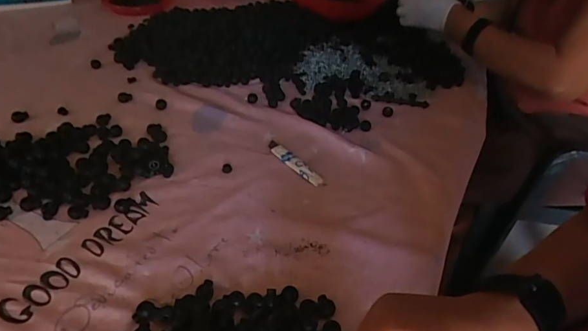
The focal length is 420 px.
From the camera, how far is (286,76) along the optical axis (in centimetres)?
76.2

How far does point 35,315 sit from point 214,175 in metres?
0.257

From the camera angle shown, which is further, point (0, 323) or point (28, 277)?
point (28, 277)

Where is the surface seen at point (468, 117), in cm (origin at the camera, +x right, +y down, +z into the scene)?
(30.1, -8.3, 72.6)

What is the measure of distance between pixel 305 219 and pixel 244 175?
0.368ft

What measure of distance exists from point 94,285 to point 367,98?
505 millimetres

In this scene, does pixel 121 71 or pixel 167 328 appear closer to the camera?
pixel 167 328

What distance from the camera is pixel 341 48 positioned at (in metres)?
0.785

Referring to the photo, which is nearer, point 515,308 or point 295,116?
point 515,308

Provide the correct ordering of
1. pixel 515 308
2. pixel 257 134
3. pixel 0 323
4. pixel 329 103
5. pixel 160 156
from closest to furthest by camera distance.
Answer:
pixel 515 308, pixel 0 323, pixel 160 156, pixel 257 134, pixel 329 103

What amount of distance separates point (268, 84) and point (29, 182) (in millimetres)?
387

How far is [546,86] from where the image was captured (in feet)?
2.402

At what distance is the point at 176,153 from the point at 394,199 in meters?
0.310

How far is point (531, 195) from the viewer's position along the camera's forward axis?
0.752 m

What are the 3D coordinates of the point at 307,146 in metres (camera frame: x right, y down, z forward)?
(0.020, -0.029, 0.633)

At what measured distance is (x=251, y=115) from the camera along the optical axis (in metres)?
0.683

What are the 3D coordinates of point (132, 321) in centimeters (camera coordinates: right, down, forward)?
(-15.5, 15.0, 40.9)

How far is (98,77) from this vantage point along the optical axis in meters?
0.745

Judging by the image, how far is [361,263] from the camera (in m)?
0.481

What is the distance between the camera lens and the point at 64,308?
0.415 m

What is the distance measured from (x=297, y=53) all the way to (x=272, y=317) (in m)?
0.508

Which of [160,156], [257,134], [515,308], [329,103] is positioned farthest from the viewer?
[329,103]

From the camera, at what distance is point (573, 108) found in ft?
2.377
